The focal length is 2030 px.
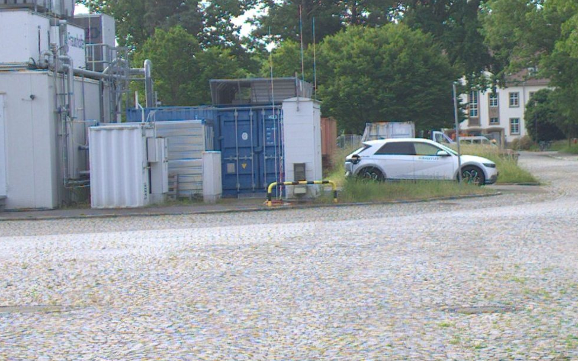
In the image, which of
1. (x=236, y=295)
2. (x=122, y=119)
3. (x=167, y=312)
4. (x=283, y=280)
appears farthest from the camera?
(x=122, y=119)

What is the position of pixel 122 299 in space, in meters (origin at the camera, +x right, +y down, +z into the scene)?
(-1.73, 1.23, 21.10)

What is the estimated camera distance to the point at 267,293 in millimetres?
21602

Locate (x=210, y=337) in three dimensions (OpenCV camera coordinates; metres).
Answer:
(-0.63, 1.26, 16.43)

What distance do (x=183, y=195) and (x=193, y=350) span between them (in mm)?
37047

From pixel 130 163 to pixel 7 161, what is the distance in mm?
3131

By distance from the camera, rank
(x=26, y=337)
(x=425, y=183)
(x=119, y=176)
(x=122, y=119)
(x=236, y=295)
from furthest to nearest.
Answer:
1. (x=122, y=119)
2. (x=425, y=183)
3. (x=119, y=176)
4. (x=236, y=295)
5. (x=26, y=337)

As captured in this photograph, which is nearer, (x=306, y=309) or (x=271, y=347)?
(x=271, y=347)

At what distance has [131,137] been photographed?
5070 cm

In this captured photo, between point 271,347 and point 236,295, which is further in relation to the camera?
point 236,295

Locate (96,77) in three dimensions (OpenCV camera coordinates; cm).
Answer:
(-523, -277, 5518)

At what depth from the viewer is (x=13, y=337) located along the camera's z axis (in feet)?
54.5

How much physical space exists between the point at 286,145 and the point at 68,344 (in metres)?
40.5

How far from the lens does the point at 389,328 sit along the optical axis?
1692 centimetres

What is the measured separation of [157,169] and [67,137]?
2422 mm

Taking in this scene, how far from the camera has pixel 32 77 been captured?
50924 millimetres

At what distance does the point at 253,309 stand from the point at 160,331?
2239mm

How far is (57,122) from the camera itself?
50898mm

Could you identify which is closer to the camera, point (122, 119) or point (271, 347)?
point (271, 347)

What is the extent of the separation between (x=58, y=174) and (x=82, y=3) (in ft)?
25.8

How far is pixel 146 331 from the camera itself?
1727 centimetres

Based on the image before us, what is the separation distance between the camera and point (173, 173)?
170 ft

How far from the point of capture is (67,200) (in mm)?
50884
